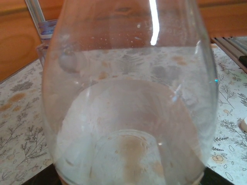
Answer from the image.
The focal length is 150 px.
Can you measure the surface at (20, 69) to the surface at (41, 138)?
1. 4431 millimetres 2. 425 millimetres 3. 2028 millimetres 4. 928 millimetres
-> 2
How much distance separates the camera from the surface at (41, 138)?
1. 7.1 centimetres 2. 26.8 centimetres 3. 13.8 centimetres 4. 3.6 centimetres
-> 2
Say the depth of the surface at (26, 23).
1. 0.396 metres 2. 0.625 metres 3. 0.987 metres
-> 2
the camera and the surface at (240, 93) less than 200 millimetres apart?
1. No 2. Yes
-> 1
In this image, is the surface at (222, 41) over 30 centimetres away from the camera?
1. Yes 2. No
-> 1
